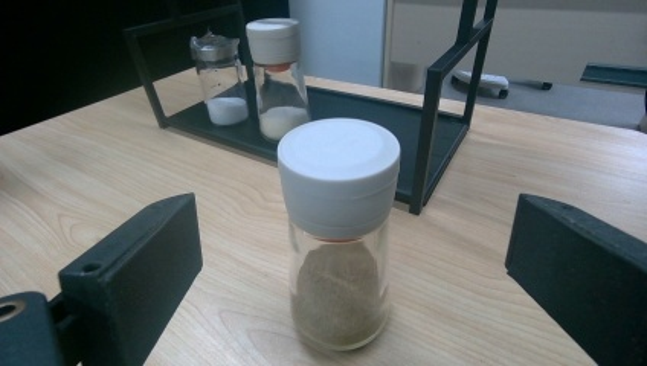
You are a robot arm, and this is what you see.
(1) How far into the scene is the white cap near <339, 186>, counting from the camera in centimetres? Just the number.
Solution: 13.1
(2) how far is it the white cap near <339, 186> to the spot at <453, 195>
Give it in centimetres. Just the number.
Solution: 23.2
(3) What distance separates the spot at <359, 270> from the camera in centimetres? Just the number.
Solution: 16.8
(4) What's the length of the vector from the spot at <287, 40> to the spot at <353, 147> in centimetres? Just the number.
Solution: 24.3
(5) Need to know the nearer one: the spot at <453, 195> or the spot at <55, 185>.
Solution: spot at <453, 195>
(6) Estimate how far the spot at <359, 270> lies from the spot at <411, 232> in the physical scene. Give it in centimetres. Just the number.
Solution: 13.7
